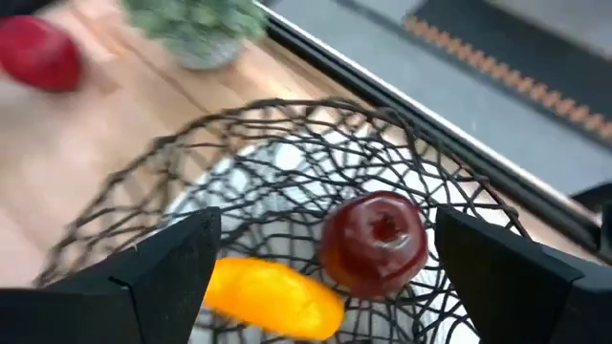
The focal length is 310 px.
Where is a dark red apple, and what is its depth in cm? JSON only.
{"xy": [376, 243], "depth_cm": 21.9}
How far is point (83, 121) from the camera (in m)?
0.358
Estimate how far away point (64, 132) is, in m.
0.352
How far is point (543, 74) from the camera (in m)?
1.524
